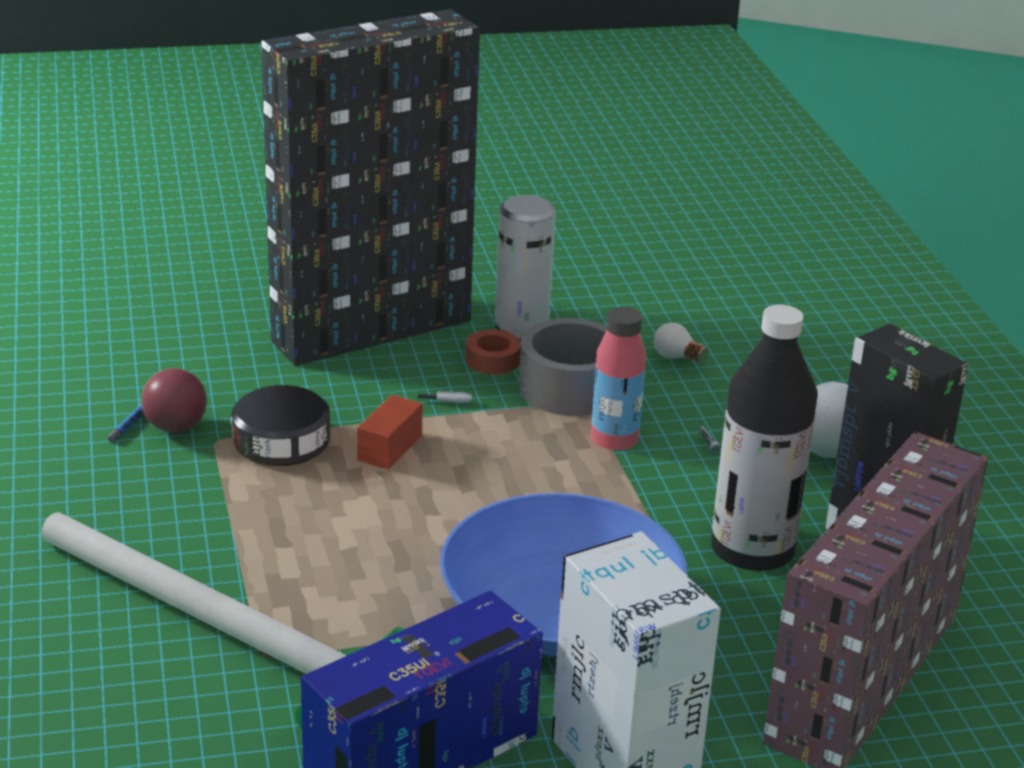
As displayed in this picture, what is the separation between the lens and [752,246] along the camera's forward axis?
198.5 centimetres

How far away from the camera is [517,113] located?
2.269 meters

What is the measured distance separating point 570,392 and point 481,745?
46.4cm

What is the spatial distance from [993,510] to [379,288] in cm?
59.4

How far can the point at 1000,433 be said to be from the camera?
168.2 cm

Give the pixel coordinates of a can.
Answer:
(280,425)

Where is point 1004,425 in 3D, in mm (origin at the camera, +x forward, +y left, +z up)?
(1694, -451, -38)

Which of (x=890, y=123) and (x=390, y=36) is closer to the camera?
(x=390, y=36)

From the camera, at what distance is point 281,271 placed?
1.704 metres

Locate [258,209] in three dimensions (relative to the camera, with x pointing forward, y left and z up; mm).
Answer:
(2014, 276, 190)

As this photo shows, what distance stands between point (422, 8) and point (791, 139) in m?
0.548

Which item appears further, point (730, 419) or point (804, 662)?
point (730, 419)

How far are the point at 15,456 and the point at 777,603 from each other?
65.8cm

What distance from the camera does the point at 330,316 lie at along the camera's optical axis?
1.727 m

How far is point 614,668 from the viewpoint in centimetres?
119.9

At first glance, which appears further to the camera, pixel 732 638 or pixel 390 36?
pixel 390 36

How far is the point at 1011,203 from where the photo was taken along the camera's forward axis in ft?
12.263

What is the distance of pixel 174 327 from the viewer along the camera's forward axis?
178.7cm
